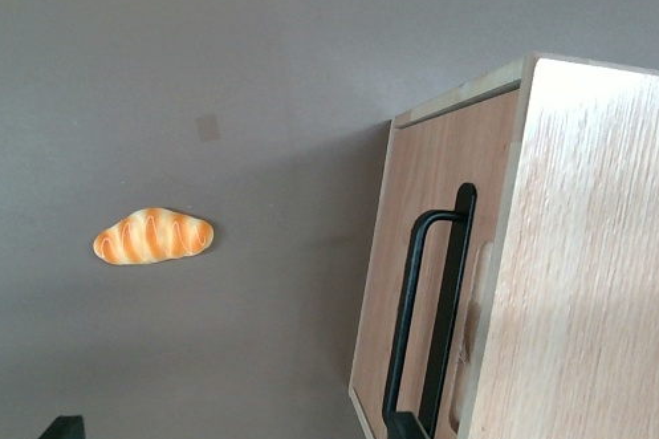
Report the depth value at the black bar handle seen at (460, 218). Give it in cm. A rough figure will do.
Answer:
35 cm
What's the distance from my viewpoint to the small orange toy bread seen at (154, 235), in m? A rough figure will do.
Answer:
0.57 m
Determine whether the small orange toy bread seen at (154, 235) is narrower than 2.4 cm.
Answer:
nope
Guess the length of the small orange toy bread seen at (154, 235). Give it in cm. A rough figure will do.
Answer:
13 cm
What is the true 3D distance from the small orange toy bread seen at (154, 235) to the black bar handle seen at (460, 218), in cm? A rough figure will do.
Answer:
35 cm
